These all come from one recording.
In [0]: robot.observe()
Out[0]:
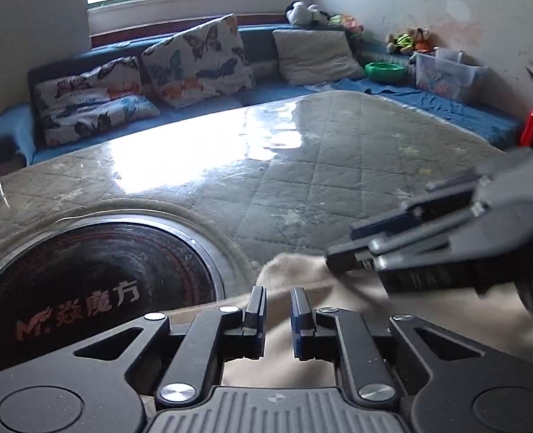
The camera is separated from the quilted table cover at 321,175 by 0.38 m.
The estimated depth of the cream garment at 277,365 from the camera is 0.16 m.
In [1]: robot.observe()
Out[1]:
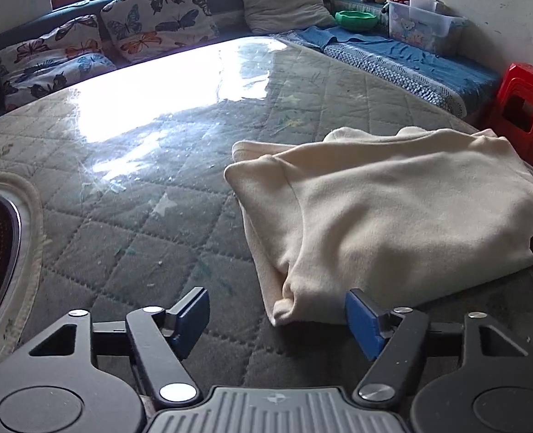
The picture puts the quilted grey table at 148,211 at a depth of 0.24 m.
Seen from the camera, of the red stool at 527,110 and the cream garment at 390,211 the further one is the red stool.
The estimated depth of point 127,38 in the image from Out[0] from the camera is 1.89 m.
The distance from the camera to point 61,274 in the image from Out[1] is 0.20 m.
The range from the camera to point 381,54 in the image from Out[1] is 1.53 m.
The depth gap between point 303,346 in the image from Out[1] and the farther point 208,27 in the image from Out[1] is 1.56 m.
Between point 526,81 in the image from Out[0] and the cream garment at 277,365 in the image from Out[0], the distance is 2.16 m.
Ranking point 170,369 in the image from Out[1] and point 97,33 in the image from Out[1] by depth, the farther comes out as point 97,33 in the image from Out[1].
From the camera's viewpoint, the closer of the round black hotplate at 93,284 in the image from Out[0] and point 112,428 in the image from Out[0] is point 112,428 in the image from Out[0].
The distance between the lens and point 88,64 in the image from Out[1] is 1.34 m.
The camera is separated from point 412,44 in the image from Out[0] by 1.96 m.
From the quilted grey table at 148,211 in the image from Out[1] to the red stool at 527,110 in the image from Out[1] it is 1.74 m.
